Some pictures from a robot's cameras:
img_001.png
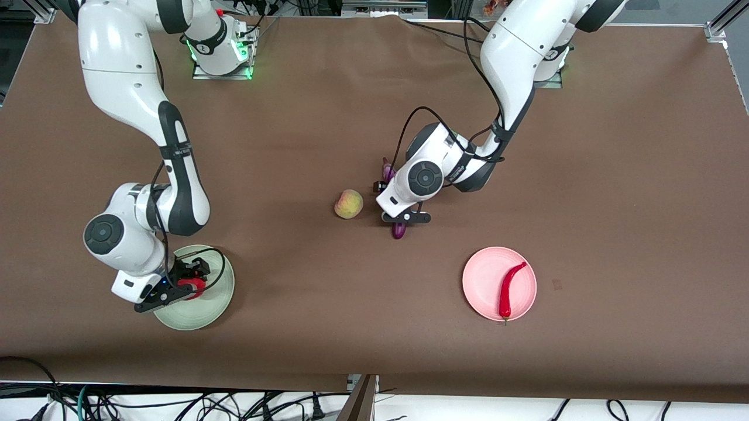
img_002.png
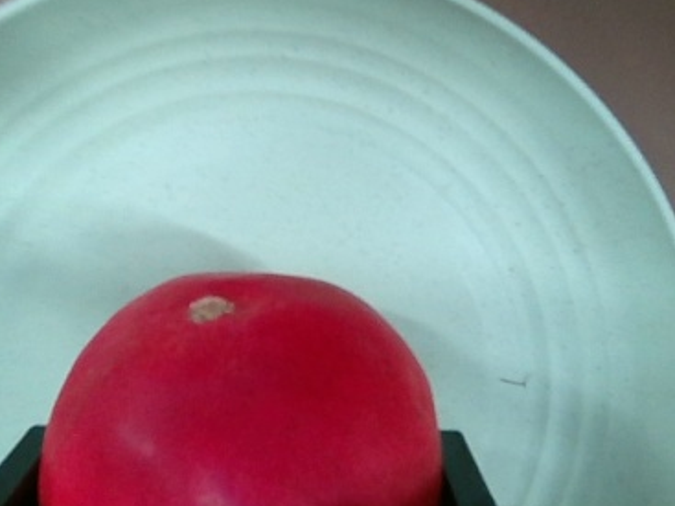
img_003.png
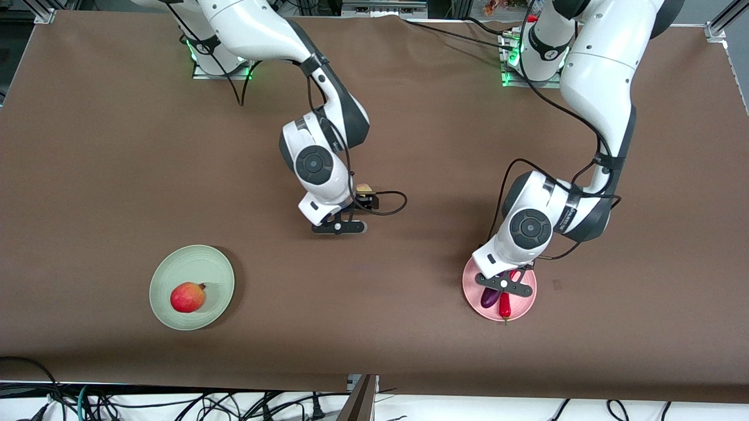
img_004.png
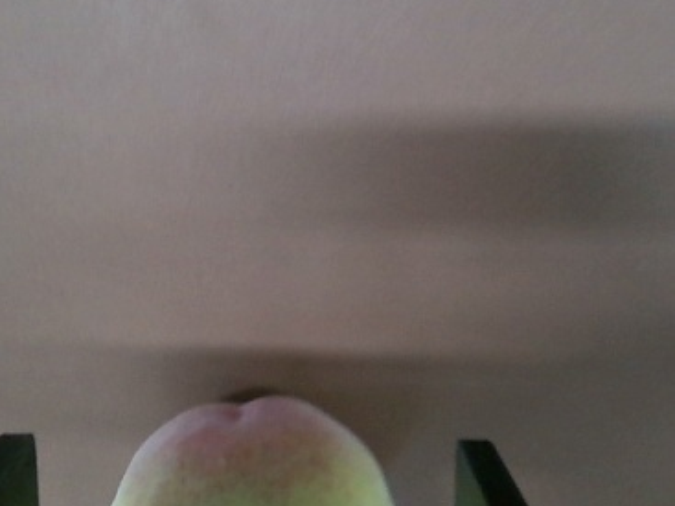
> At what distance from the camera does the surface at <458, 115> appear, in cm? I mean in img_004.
20.0 cm
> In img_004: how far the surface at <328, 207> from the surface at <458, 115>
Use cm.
4.6 cm
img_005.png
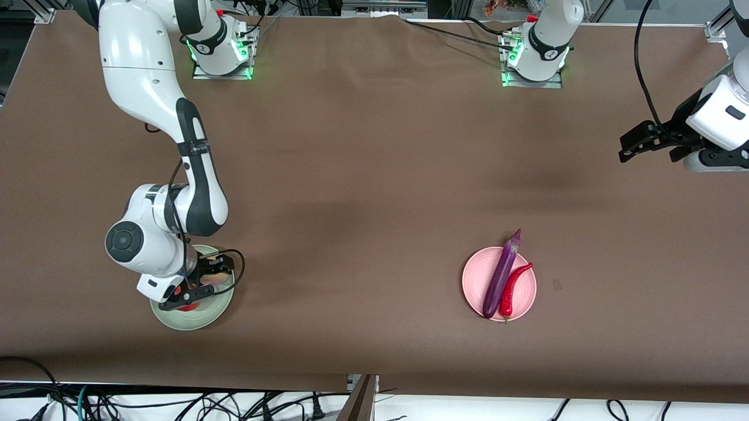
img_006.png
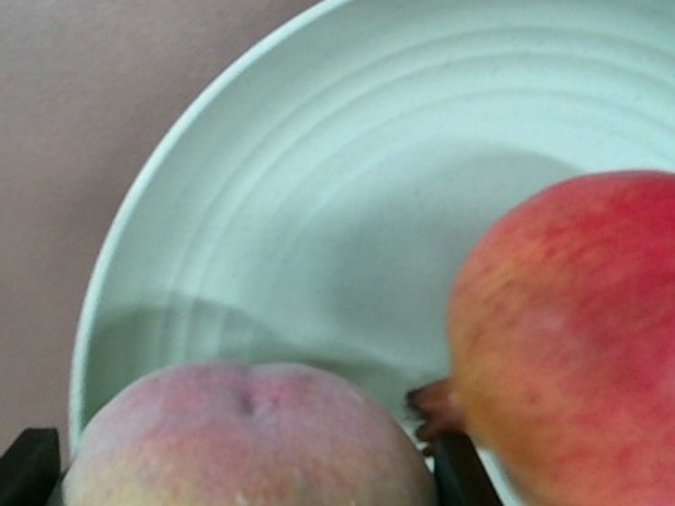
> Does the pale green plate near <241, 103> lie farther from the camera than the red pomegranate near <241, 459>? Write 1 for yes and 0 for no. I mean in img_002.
1
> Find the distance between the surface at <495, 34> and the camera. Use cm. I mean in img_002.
17.0 cm
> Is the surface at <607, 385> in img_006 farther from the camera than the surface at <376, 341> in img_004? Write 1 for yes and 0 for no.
0
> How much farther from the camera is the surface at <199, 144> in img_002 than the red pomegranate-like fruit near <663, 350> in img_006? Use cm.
5.2 cm
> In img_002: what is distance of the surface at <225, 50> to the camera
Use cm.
17.9 cm
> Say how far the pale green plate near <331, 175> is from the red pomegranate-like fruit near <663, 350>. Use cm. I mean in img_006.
8.8 cm
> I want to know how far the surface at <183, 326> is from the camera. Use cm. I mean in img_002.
12.6 cm
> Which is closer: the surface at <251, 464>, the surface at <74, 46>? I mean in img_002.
the surface at <251, 464>
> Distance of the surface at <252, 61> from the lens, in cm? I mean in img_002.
18.1 cm
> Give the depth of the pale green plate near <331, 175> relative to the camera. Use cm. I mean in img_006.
18.5 cm
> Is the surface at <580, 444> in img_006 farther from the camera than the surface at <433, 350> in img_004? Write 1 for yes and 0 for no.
0
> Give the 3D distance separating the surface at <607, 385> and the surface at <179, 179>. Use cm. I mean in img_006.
10.3 cm
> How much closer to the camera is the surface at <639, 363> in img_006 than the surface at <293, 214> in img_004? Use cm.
7.8 cm
